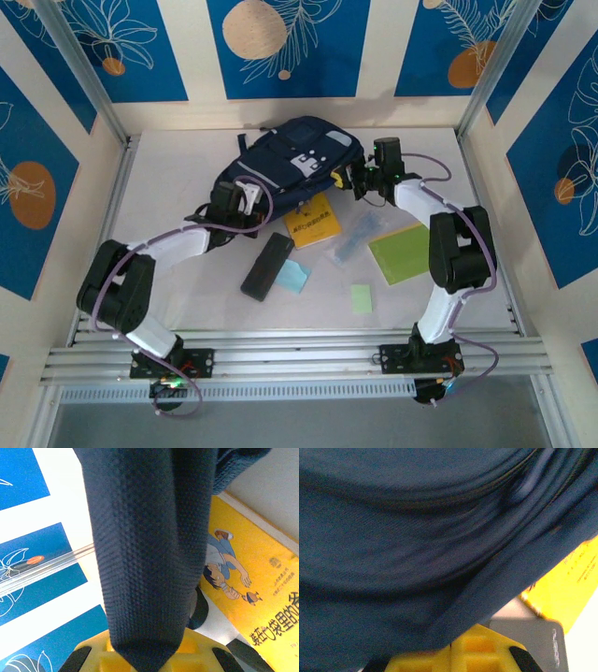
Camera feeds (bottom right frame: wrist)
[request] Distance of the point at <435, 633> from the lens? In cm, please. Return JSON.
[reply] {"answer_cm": 7.5}
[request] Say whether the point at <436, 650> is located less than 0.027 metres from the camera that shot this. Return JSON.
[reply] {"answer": false}
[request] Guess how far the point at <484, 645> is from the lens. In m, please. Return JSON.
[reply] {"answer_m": 0.072}
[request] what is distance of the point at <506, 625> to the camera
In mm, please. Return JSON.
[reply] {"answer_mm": 167}
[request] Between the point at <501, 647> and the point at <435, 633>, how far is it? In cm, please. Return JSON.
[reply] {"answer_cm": 2.6}
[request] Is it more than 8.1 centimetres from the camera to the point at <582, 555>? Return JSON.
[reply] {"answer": true}
